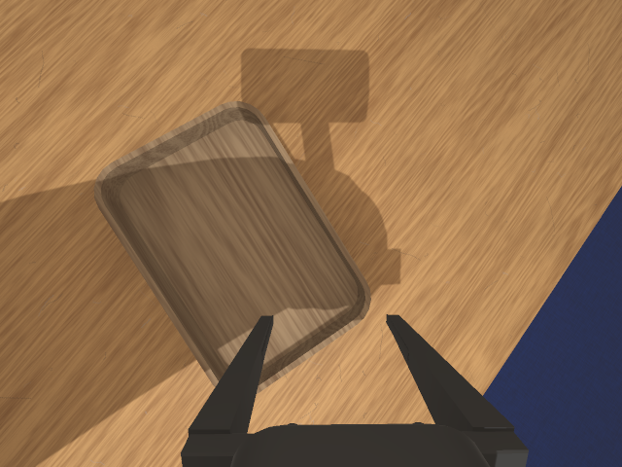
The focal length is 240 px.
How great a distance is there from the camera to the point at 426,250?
20.2 cm

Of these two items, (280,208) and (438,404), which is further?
(280,208)

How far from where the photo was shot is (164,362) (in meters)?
0.177

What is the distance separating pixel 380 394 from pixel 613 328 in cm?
137.7

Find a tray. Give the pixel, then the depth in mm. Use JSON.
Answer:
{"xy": [233, 241], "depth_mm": 183}

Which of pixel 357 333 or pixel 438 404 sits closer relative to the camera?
pixel 438 404

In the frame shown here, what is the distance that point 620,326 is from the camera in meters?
0.940

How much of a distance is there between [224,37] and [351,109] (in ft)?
0.382

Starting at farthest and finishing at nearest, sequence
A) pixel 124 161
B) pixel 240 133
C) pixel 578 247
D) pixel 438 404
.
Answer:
1. pixel 578 247
2. pixel 240 133
3. pixel 124 161
4. pixel 438 404

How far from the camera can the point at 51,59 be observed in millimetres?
176

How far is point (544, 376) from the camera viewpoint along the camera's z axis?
0.897 m

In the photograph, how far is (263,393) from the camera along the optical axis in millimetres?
184

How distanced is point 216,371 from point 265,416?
58 mm

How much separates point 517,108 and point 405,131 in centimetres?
11.0

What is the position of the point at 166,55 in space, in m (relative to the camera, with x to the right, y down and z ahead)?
(-0.112, -0.138, 0.185)

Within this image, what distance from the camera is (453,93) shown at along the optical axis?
0.210 metres

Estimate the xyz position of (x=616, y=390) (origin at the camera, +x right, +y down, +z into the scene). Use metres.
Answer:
(1.189, 0.611, 0.928)

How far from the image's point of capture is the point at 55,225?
6.79 inches
